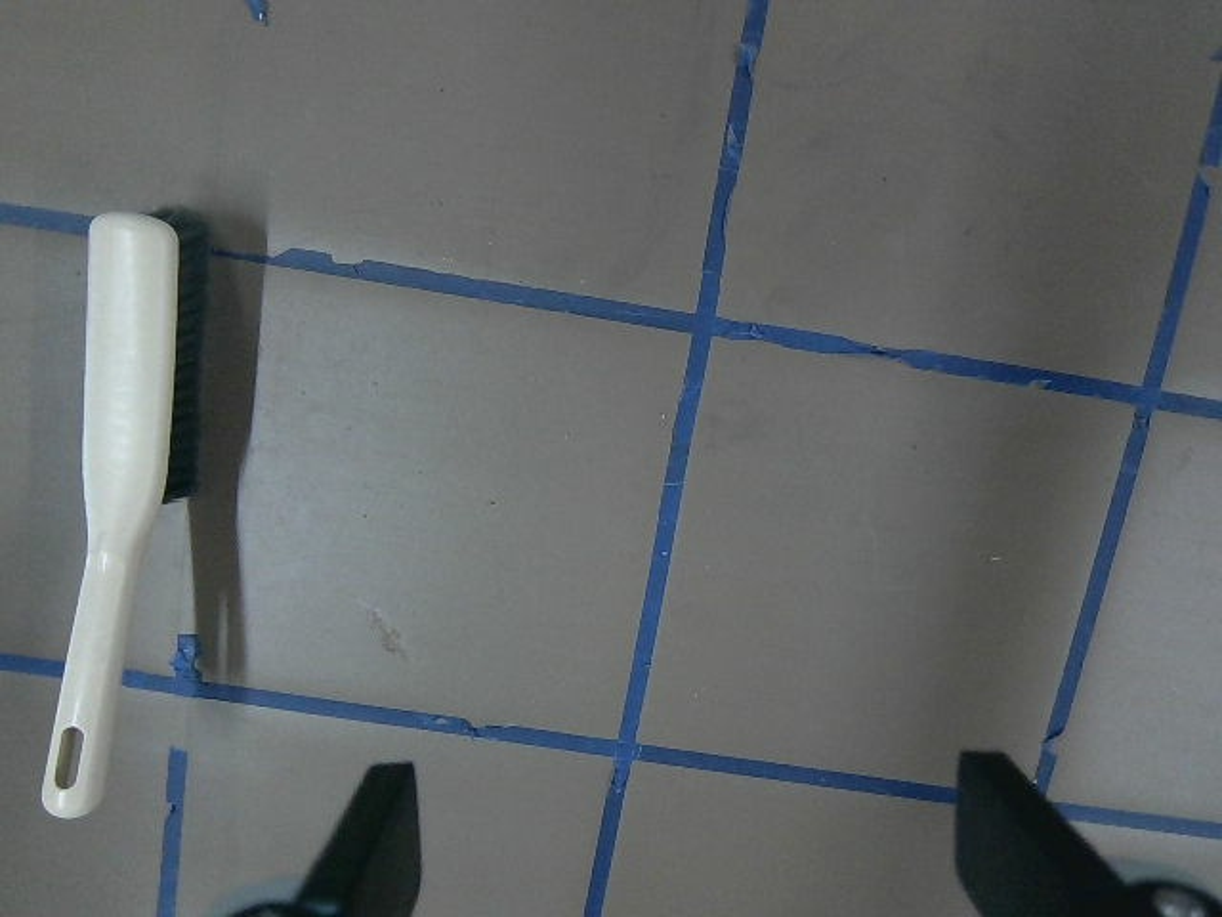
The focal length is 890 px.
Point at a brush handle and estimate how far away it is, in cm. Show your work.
Position in the image: (134, 249)
Endpoints: (89, 811), (139, 217)
Apparent size = √((139 − 89)² + (811 − 217)²) = 596 px
Real size ≈ 27.6 cm
Depth = focal length × real size / apparent size = 890 × 27.6 / 596 = 41.2 cm
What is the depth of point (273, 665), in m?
0.485
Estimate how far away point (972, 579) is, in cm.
48.1
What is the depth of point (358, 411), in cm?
45.9
